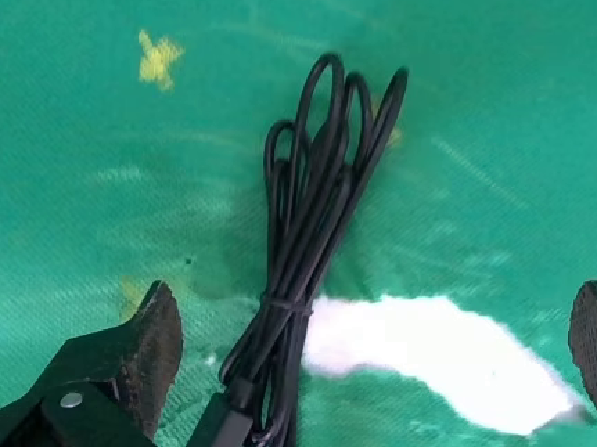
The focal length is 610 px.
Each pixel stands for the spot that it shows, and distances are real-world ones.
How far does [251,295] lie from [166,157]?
0.048 meters

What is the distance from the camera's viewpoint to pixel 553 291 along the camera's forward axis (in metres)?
0.199

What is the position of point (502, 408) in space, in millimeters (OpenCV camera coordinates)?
(67, 61, 193)

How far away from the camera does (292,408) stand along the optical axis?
17.7cm

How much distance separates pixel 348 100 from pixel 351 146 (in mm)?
14

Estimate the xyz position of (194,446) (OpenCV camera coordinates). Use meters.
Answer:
(-0.029, 0.063, 0.169)

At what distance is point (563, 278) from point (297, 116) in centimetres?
10.4

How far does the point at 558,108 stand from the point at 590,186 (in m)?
0.029

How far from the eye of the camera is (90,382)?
107 millimetres

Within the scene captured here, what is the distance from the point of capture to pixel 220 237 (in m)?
0.184

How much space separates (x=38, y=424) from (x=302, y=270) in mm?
90

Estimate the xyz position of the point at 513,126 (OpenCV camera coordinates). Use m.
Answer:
(0.073, -0.033, 0.202)

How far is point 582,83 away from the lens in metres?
0.208

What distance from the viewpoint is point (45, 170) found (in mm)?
179

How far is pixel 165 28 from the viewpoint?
0.188 meters

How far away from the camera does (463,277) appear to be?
0.639 ft

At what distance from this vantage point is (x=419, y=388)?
7.45 inches

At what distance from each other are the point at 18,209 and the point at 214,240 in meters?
0.055
